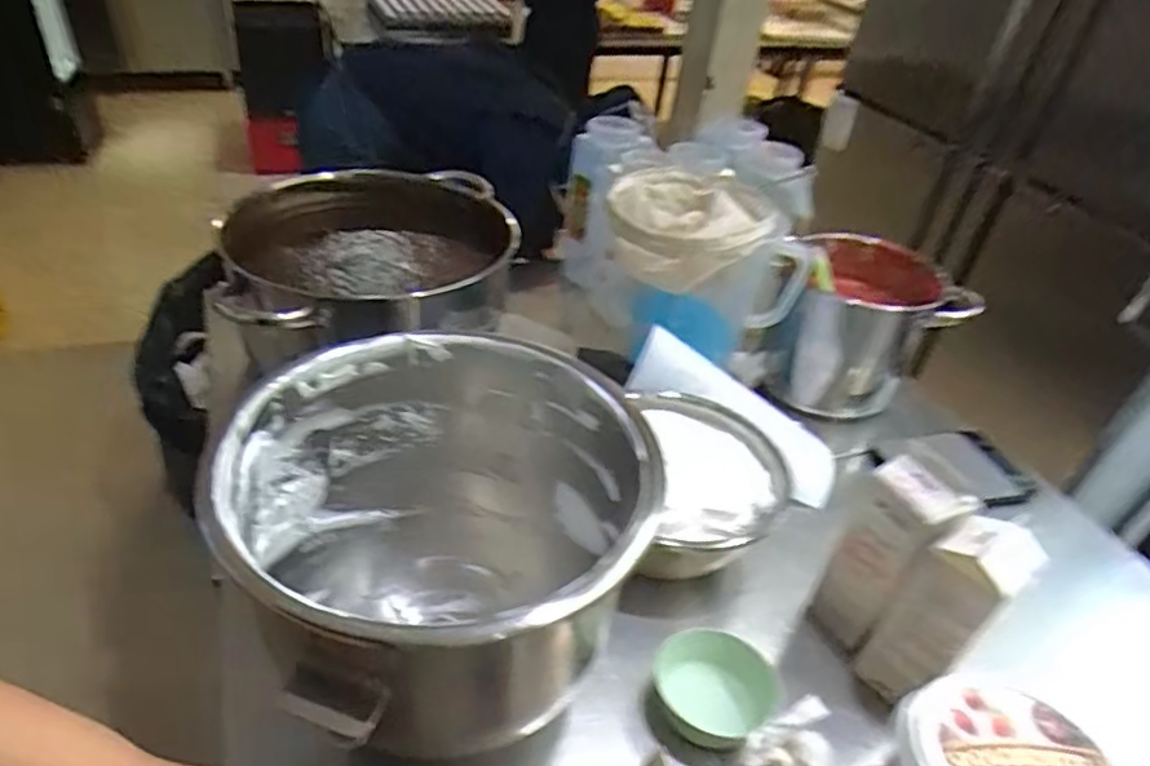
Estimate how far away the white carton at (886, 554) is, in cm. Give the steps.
Edges: (935, 475), (813, 619)
Physical size ≈ 19.3 cm
Size in pixels = √((935 − 813)² + (619 − 475)²) = 189 px
Focal length ≈ 720 px
Depth = focal length × physical size / size in pixels = 720 × 19.3 / 189 = 73.5 cm
